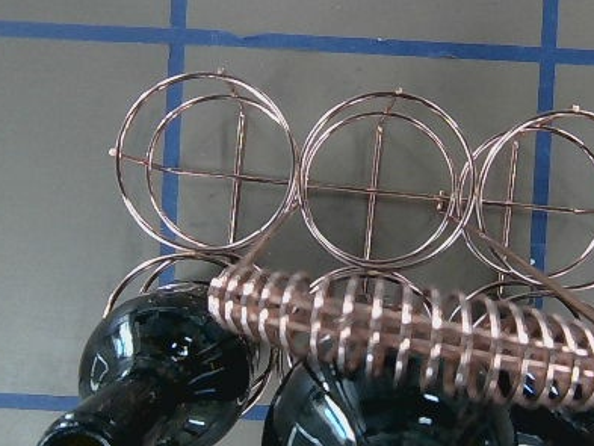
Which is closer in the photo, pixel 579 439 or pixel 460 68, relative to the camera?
pixel 579 439

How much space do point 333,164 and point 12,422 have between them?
0.27 meters

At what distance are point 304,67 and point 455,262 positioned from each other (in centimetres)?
15.7

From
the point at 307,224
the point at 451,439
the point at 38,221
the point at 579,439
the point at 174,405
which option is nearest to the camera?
the point at 451,439

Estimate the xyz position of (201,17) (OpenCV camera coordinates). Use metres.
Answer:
(-0.060, -0.130, 0.453)

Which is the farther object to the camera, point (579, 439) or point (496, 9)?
point (496, 9)

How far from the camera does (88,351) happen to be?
0.30 m

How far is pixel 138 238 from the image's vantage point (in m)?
0.46

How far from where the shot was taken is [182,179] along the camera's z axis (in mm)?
455

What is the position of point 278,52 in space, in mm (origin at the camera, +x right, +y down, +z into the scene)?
(-11, -108, 450)

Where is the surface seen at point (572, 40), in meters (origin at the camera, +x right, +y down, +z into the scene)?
(0.175, -0.116, 0.436)

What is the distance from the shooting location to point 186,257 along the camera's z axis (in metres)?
0.43

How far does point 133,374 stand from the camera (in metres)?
0.25

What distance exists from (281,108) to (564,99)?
180mm

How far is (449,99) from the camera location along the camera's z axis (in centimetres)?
44.2

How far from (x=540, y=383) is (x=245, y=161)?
340 millimetres

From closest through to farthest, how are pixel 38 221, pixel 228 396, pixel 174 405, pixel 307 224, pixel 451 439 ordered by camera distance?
pixel 451 439, pixel 174 405, pixel 228 396, pixel 307 224, pixel 38 221

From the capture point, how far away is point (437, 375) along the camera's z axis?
133mm

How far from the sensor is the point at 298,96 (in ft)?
1.47

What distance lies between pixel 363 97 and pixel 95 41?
6.83 inches

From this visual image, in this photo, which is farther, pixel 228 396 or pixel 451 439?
pixel 228 396

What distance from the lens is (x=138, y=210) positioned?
45.8 centimetres

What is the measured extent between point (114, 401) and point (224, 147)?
0.26 metres
